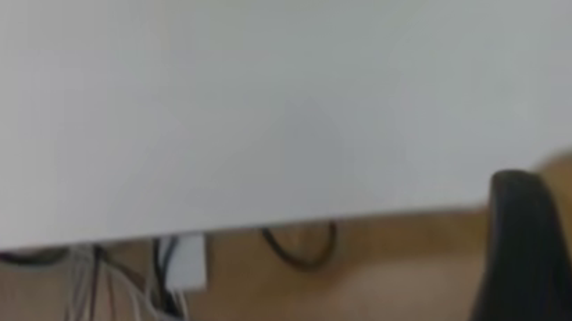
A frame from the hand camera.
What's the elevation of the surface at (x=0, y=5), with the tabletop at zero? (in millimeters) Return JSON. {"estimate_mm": 0}
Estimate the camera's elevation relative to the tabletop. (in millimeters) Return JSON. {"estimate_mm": 463}
